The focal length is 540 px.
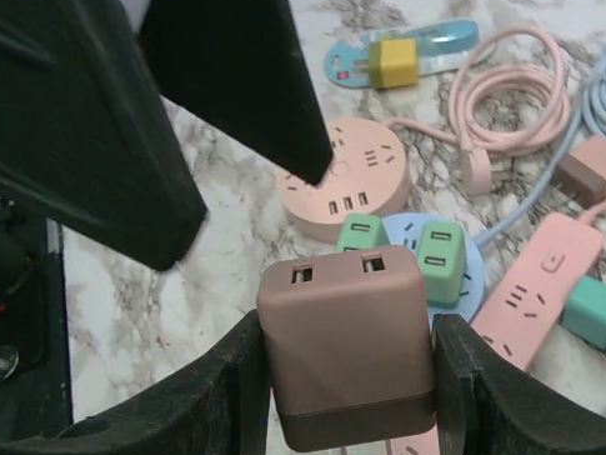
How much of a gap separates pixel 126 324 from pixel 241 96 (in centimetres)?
32.5

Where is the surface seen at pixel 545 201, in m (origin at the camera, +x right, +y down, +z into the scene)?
(0.189, -0.020, 0.401)

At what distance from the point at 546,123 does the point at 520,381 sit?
0.38m

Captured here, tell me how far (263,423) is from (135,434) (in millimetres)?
54

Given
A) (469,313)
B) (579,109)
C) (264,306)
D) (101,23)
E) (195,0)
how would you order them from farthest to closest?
(579,109) > (469,313) > (195,0) > (264,306) > (101,23)

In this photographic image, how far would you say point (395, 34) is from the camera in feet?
1.77

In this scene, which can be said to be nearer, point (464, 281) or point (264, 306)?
point (264, 306)

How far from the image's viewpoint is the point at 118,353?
44.3cm

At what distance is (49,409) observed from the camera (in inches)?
16.95

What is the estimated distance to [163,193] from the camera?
93 mm

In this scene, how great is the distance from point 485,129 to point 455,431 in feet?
1.30

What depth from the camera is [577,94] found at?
1.467 ft

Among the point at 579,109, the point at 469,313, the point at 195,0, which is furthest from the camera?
the point at 579,109

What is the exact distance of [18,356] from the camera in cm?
46.1

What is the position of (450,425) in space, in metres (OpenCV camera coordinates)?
(0.031, 0.041, 0.108)

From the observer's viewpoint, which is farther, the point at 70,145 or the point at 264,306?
the point at 264,306

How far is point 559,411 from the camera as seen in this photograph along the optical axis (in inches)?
2.87

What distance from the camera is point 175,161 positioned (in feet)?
0.31

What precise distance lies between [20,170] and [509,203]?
1.231 ft

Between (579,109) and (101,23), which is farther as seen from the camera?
(579,109)

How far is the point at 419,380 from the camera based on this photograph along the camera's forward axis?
0.413ft

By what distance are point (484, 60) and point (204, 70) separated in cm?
39.2

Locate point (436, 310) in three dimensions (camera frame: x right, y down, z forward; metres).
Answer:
(0.089, 0.055, 0.348)
